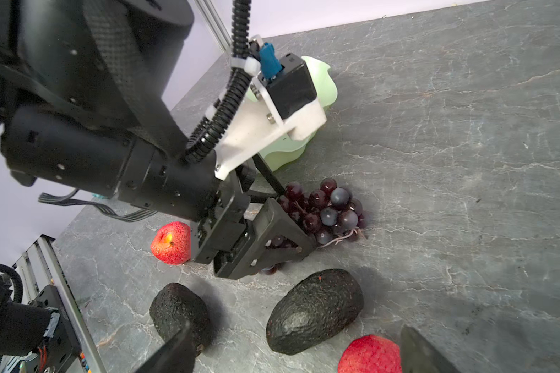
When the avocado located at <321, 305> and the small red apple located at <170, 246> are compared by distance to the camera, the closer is the avocado.
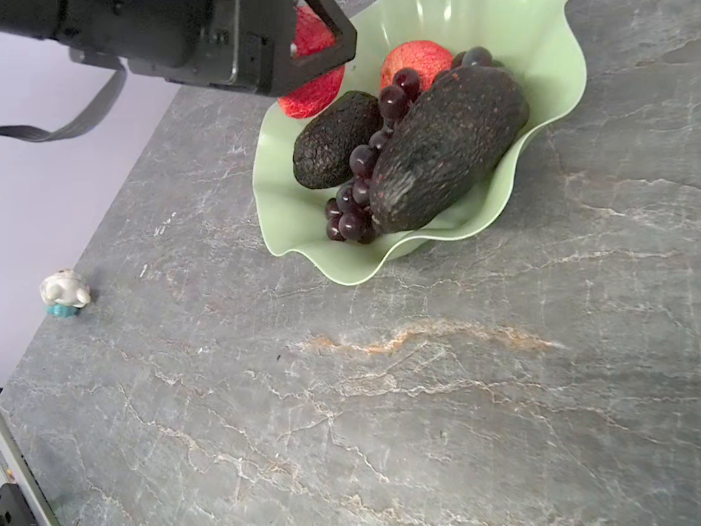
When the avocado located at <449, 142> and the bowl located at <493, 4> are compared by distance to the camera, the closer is the avocado.
